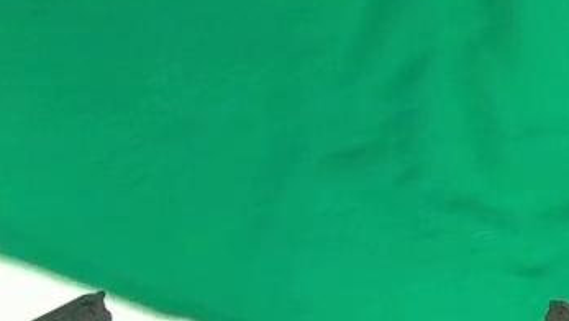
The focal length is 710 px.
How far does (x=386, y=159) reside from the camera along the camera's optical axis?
0.34 m

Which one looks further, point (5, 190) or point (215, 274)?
point (215, 274)

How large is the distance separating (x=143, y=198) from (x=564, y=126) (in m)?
0.23

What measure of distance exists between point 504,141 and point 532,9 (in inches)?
2.73

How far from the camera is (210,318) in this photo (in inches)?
13.30

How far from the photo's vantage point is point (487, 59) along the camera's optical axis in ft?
1.10

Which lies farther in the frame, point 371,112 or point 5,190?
point 371,112

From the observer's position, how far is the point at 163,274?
319mm

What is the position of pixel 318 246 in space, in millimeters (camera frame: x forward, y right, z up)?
(344, 18, -42)

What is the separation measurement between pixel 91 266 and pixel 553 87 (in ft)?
0.80

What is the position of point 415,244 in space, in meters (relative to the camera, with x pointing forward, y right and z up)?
(0.367, 0.070, -0.045)

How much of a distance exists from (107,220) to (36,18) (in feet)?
0.28

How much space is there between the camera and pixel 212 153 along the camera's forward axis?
30.4 centimetres

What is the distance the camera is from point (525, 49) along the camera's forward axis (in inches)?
13.44

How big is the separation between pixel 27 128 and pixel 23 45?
31 mm

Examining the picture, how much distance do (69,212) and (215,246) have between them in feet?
0.21

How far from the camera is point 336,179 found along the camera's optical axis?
1.089 ft

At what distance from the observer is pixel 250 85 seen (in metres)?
0.30

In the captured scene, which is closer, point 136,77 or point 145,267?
point 136,77

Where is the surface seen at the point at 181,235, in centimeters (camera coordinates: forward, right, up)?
(31.4, -4.4, -3.3)

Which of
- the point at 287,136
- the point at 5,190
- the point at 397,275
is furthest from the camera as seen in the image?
the point at 397,275

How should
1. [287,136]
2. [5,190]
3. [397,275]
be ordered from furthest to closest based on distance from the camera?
[397,275] > [287,136] > [5,190]

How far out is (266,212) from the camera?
1.066 feet
